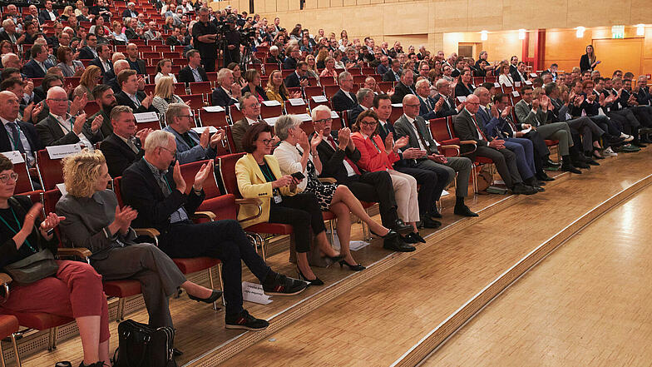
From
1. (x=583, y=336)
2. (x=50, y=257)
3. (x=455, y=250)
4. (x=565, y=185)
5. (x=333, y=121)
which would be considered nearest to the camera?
(x=50, y=257)

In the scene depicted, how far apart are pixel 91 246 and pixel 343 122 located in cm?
315

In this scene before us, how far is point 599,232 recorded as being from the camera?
467 cm

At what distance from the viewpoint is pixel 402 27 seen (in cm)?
1725

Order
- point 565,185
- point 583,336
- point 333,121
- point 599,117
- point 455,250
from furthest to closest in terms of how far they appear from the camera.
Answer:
point 599,117 > point 565,185 > point 333,121 > point 455,250 > point 583,336

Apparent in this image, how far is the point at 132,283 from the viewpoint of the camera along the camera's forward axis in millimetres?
2467

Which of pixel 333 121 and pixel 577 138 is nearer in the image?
pixel 333 121

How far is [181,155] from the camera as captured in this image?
3.61 metres

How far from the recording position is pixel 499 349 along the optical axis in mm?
2758

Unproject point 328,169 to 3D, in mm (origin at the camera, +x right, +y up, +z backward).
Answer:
(20, 98, -3928)

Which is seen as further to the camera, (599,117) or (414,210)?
(599,117)

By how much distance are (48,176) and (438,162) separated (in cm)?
304

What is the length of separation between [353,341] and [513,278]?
4.80 feet

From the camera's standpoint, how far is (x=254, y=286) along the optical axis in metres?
3.07

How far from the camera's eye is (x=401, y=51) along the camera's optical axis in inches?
516

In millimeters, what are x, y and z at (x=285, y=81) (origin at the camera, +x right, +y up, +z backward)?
(-530, 1344, -7465)

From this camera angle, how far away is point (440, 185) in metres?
4.54

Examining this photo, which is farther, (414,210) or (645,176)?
(645,176)

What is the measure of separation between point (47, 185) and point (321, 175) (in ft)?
5.67

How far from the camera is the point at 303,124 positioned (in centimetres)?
514

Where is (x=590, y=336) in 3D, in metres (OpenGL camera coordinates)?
(1.34, -0.78, -2.89)

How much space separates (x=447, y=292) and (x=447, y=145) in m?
2.23

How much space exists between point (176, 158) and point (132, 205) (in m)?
0.90
